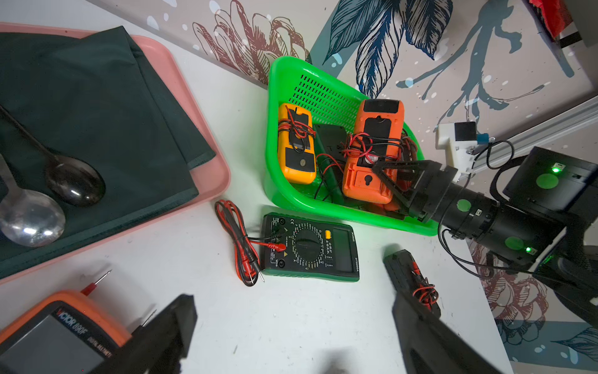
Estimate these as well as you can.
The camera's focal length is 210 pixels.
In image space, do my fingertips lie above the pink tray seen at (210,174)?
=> No.
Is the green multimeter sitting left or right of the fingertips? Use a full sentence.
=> To reach the green multimeter, the hand has to go right.
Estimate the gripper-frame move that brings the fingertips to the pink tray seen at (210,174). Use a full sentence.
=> In the end effector's frame, the offset from the fingertips to the pink tray seen at (210,174) is 12 cm left, 4 cm down and 21 cm forward.
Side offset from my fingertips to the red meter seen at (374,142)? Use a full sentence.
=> The left/right displacement of the red meter seen at (374,142) relative to the tool tip is 13 cm right.
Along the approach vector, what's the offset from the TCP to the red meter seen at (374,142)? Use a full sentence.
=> The forward distance from the fingertips along the tool axis to the red meter seen at (374,142) is 26 cm.
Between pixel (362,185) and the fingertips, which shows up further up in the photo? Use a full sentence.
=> In the photo, pixel (362,185) appears further up.
